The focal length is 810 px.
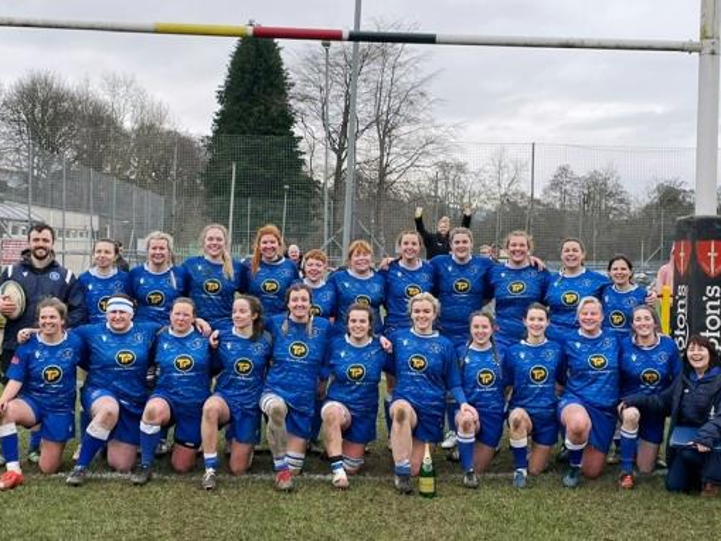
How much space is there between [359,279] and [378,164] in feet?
39.9

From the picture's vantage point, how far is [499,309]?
6.28 metres

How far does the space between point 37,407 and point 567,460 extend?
3688 millimetres

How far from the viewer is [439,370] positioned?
17.8ft

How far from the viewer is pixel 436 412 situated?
5358 mm

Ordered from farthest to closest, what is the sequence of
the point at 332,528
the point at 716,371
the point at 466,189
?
the point at 466,189 > the point at 716,371 > the point at 332,528

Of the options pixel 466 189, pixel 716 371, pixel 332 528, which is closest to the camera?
pixel 332 528

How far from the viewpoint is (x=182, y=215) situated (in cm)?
1455

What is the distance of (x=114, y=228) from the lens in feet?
50.2

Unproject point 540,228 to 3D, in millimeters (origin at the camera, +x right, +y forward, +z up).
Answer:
(3192, 14358, 742)

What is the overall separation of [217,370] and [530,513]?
2.25 meters

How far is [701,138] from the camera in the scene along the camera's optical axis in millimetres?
5383

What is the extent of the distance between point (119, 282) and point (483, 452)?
9.54 ft

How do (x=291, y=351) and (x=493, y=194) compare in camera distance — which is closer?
(x=291, y=351)

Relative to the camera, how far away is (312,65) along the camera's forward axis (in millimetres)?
27039

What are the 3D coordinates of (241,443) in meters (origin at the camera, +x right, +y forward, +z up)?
(-0.79, 5.40, -1.15)

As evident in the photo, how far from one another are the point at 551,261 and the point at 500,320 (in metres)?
8.64

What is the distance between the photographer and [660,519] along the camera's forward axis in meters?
4.58

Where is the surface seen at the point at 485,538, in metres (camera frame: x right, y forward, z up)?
(0.65, 4.21, -1.40)

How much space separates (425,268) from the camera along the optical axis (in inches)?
247

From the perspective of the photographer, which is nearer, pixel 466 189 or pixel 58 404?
pixel 58 404

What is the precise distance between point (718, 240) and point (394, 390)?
7.87 ft
